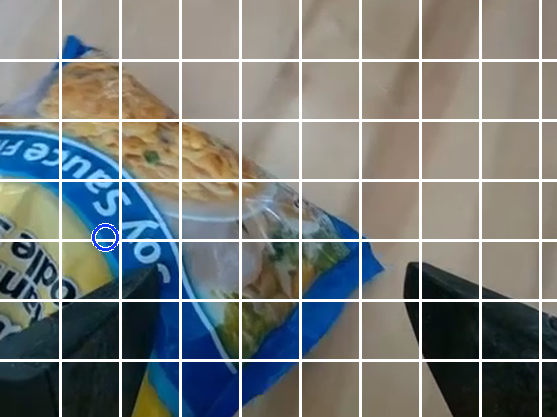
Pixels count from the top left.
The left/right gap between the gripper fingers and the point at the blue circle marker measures five centimetres to the left.
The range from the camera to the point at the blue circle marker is eleven centimetres.
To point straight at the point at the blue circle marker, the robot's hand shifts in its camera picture up.
